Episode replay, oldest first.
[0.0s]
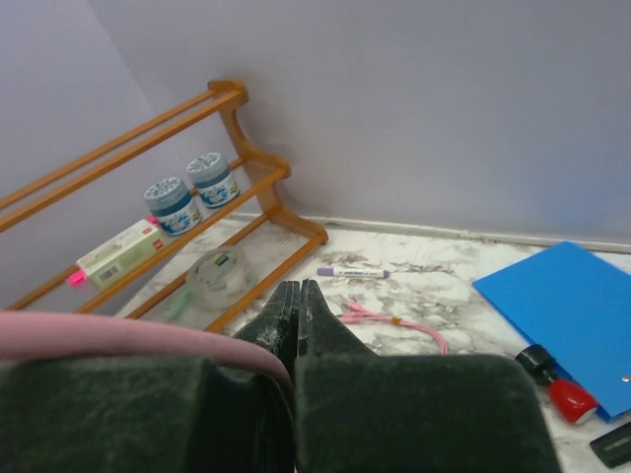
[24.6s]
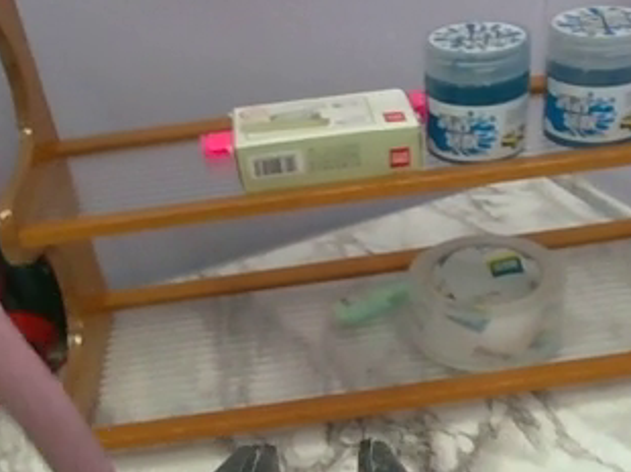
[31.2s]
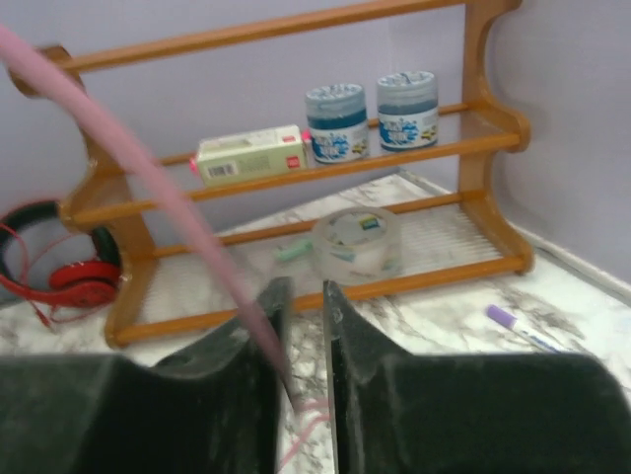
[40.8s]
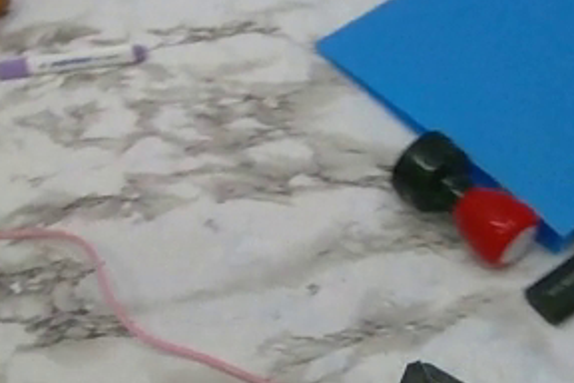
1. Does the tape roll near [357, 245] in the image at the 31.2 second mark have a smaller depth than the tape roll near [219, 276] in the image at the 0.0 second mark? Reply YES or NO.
YES
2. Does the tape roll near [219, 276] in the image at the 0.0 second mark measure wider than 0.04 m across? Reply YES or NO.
YES
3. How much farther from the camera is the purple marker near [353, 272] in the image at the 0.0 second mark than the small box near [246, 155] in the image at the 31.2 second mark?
0.247 m
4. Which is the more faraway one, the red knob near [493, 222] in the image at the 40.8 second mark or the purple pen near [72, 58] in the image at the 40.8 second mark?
the purple pen
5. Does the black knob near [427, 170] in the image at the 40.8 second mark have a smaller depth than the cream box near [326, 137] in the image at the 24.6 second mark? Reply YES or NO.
YES
